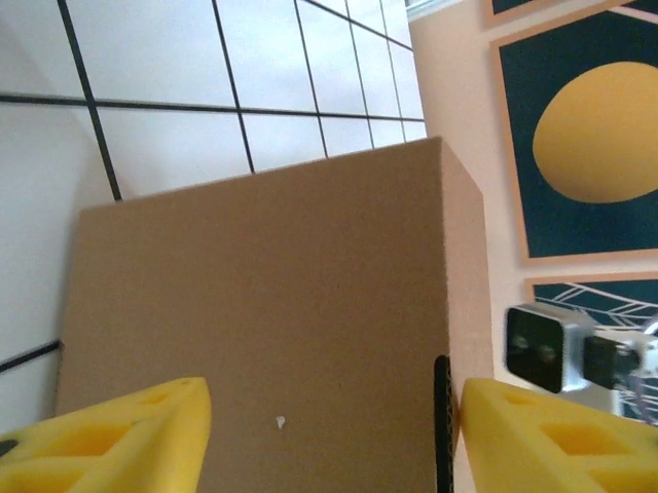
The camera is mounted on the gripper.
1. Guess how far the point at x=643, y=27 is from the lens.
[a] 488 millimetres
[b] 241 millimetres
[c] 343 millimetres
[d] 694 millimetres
a
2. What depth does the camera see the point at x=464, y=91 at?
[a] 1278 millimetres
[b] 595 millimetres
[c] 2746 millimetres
b
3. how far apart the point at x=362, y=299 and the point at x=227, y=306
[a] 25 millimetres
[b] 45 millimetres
b
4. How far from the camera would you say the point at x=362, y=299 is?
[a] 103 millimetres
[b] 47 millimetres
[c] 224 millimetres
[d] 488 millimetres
a
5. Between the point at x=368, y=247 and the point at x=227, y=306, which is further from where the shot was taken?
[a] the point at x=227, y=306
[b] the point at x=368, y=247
a
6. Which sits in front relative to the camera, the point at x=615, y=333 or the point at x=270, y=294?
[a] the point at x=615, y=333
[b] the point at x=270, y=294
b
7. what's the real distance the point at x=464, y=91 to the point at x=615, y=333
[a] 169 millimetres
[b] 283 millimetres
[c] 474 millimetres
c
